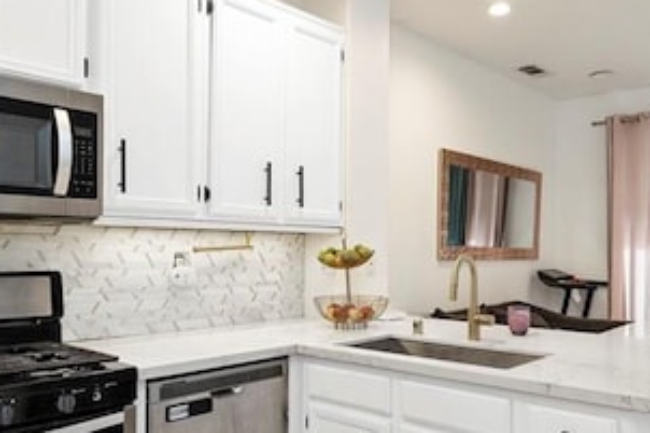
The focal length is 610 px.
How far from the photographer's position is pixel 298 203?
9.81 ft

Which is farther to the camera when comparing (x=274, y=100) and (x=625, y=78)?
(x=625, y=78)

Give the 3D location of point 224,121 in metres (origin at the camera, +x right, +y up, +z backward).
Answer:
(-0.43, 0.41, -2.72)

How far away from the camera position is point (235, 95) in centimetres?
276

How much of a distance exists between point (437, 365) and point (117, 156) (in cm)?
140

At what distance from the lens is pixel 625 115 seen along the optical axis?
18.2 ft

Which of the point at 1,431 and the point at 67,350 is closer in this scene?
the point at 1,431

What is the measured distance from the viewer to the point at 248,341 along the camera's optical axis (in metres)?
2.52

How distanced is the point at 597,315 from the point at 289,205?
13.3 ft

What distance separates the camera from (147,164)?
2435 millimetres

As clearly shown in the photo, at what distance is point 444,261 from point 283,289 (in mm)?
1548

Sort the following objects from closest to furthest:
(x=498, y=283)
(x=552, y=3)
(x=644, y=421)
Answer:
(x=644, y=421), (x=552, y=3), (x=498, y=283)

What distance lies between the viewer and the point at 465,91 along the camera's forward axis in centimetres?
477

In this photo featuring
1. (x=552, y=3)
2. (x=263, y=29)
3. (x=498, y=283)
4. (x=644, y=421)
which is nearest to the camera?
(x=644, y=421)

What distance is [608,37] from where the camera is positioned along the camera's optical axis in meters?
4.24

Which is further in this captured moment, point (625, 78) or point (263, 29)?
point (625, 78)

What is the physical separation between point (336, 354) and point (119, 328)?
0.95 meters

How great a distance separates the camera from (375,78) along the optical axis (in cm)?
341

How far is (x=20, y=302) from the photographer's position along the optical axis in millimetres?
2236

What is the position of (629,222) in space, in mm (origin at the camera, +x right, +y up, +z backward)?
(2761, -66, -5407)

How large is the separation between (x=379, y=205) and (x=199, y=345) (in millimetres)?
1408

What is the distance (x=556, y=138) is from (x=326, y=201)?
375cm

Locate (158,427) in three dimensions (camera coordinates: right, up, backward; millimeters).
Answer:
(-546, -700, -2024)
